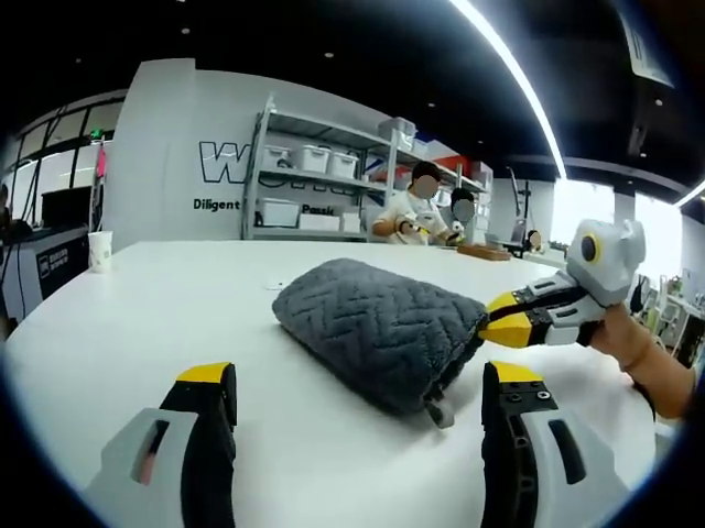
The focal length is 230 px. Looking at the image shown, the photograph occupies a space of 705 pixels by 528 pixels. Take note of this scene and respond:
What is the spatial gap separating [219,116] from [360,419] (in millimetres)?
2881

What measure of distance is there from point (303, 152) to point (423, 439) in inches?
86.83

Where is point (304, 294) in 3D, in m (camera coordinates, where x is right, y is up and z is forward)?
(-0.052, -0.032, 0.229)

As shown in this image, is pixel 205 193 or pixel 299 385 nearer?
pixel 299 385

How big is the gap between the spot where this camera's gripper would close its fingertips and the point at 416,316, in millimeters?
59

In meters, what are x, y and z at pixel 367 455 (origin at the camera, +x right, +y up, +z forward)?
(0.006, -0.116, 0.104)

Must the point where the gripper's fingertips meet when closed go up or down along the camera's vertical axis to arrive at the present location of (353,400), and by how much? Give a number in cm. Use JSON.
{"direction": "down", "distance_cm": 5.5}

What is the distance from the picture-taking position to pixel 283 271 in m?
0.50

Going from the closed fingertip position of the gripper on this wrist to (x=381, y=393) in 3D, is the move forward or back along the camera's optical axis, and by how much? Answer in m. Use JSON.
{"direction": "forward", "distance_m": 0.021}

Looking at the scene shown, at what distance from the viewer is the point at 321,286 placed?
22.8cm

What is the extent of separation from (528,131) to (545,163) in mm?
1489

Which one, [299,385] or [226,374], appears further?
[299,385]

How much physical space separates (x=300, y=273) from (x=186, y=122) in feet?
8.37

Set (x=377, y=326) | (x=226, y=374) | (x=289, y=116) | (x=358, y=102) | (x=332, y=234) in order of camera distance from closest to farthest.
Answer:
(x=226, y=374)
(x=377, y=326)
(x=289, y=116)
(x=332, y=234)
(x=358, y=102)

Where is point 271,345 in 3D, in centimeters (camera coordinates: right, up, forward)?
(-8.6, -8.4, 21.4)

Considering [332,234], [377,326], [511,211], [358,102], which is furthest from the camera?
[511,211]

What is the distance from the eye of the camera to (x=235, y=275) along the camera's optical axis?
42.0 centimetres

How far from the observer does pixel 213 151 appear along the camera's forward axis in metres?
1.95

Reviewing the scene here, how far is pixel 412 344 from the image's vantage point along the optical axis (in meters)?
0.14

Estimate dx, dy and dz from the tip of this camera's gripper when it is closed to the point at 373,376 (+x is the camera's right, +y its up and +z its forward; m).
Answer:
(0.014, -0.030, 0.025)

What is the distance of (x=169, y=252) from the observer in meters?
0.53

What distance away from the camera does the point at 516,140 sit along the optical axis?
3155 millimetres

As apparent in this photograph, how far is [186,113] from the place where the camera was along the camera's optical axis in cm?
160.5

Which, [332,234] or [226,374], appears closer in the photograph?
[226,374]

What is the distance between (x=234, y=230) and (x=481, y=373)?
2618 millimetres

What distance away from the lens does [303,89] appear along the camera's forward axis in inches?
91.44

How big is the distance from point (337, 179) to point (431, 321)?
7.204ft
